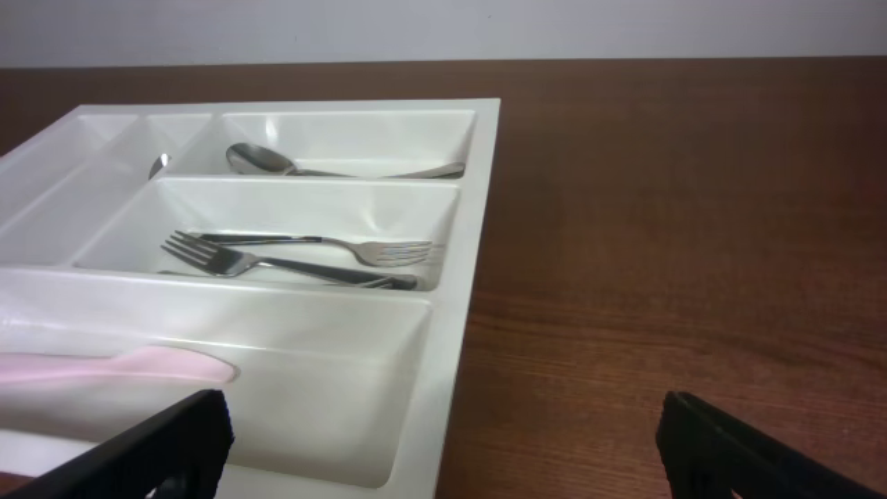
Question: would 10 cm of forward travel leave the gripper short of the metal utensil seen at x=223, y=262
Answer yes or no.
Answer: yes

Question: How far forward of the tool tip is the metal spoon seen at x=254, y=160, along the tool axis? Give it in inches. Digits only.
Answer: 12.9

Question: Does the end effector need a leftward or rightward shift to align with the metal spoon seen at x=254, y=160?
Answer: left

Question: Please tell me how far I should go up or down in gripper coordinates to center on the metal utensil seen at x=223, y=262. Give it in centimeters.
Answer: down: 7.8

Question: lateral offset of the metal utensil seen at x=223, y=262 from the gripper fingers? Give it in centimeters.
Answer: left: 16.3

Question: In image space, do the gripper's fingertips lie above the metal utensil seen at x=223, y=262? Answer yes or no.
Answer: no

